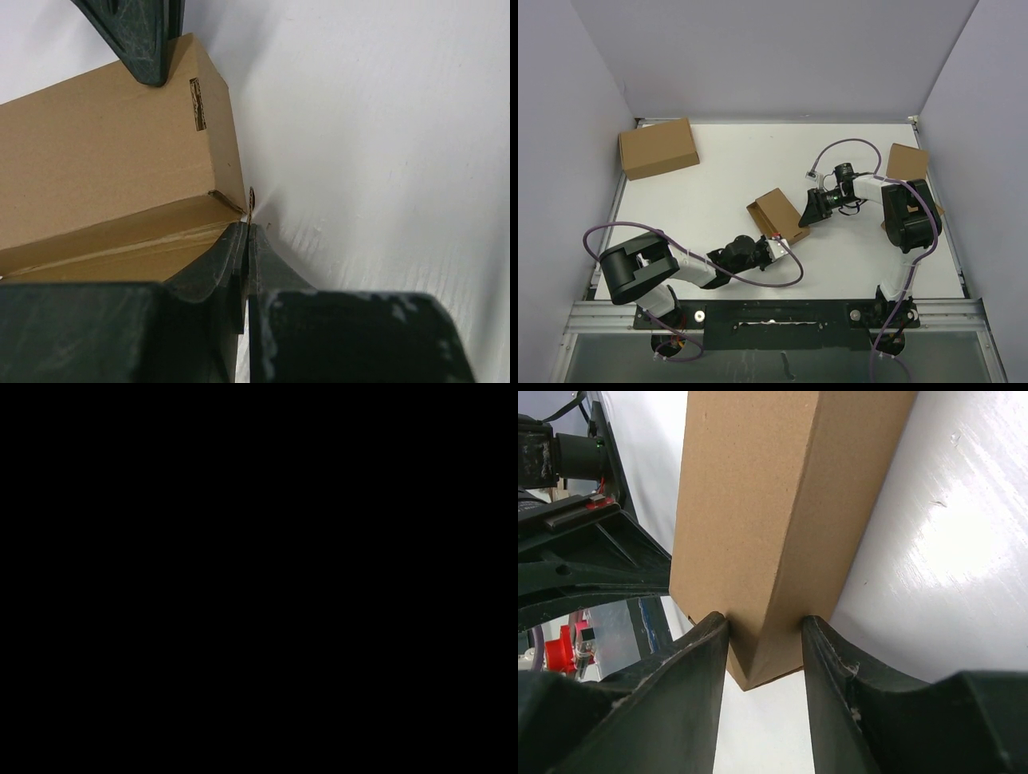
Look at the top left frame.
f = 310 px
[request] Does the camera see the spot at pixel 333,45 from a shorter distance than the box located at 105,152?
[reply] no
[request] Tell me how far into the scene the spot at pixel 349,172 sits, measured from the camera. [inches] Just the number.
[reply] 6.9
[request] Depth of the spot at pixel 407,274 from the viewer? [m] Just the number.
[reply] 0.154
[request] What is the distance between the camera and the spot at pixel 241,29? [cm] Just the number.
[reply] 22.1
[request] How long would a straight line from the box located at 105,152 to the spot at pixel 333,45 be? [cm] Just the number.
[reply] 15.2
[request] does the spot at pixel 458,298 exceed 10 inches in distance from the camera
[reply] no
